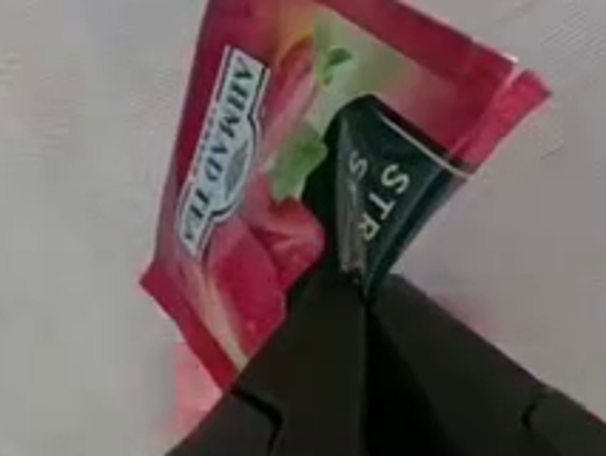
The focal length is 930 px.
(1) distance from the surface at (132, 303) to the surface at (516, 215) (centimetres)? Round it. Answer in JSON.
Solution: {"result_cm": 9}
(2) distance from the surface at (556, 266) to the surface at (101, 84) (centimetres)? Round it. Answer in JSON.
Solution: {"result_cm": 11}
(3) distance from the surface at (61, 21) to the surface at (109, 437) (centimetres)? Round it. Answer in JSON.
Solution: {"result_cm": 10}
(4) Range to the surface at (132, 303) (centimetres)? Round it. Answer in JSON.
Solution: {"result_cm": 22}
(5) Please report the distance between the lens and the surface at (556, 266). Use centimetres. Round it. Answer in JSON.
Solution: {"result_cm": 20}
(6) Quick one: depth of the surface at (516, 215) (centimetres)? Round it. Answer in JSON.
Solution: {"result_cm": 20}
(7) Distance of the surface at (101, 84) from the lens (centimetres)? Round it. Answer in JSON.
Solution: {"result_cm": 22}
